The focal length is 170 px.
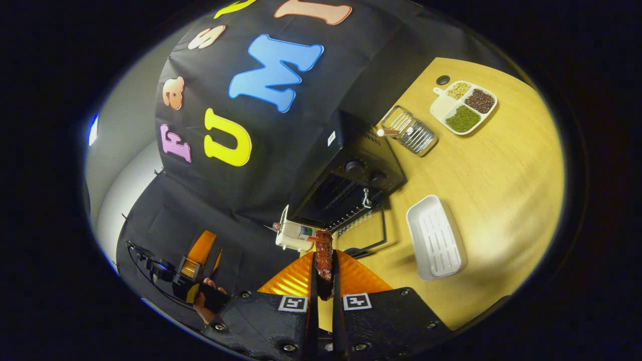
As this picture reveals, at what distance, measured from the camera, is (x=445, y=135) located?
0.258m

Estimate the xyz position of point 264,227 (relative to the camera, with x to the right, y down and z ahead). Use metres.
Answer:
(-0.356, 0.307, 0.910)

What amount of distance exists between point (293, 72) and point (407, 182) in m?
0.527

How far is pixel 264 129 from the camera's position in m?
0.593

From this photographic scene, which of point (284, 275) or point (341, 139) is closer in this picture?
point (284, 275)

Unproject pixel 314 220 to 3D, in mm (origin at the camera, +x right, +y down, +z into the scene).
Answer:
(-26, 151, 564)

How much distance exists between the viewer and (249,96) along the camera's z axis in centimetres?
48.5

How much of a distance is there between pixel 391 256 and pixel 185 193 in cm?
120.5

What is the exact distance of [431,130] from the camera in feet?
0.910

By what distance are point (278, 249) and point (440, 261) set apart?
3.248 ft

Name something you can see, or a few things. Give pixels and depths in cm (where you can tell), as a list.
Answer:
- counter (492, 166)
- open electric oven (346, 190)
- food (323, 260): 10.0 cm

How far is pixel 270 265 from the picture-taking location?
102.5 cm

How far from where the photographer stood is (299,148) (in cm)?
65.2

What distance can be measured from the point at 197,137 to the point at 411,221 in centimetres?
96.8

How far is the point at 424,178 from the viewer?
0.973ft

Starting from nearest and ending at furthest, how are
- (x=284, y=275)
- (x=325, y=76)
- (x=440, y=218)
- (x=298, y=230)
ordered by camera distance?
(x=284, y=275), (x=440, y=218), (x=325, y=76), (x=298, y=230)

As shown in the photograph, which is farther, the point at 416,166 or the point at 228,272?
the point at 228,272

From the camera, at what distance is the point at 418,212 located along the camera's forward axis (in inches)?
10.30
